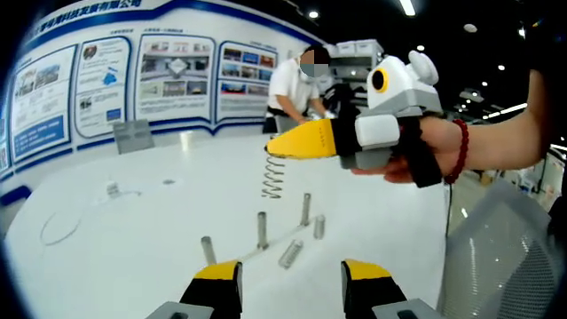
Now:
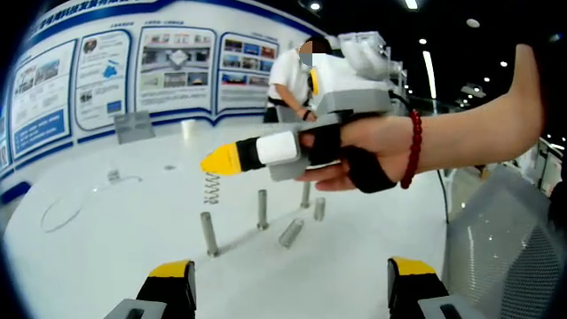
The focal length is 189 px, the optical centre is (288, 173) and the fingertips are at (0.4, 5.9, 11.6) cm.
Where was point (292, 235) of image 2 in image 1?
[292, 256]
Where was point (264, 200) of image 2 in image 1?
[264, 222]
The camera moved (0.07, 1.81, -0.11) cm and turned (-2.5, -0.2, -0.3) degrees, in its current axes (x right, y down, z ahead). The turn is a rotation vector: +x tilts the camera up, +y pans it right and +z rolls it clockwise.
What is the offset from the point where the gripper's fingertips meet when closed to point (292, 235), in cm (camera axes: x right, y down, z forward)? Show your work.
Match in image 1: (292, 256)
Lens distortion: too large to triangulate
Estimated depth ≈ 23.8 cm
Right of the camera ≈ 0.5 cm
Down from the camera ≈ 8.1 cm
From the fingertips = (right, down, depth) - fingertips = (0.5, 8.1, 23.8) - (0.4, 5.9, 11.6) = (0.1, 2.2, 12.2) cm
Is that point where the fingertips would close? no
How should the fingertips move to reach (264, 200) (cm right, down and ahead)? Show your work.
Match in image 1: (264, 222)
Lens distortion: too large to triangulate
Estimated depth ≈ 24.1 cm
Right of the camera = (x - centre x) * depth / focal length = (264 - 288) * 24.1 / 189 = -3.1 cm
Down from the camera = (y - centre y) * depth / focal length = (200 - 173) * 24.1 / 189 = 3.4 cm
From the fingertips = (right, down, depth) - fingertips = (-3.1, 3.4, 24.1) - (0.4, 5.9, 11.6) = (-3.5, -2.5, 12.5) cm
Is that point where the fingertips would close? no
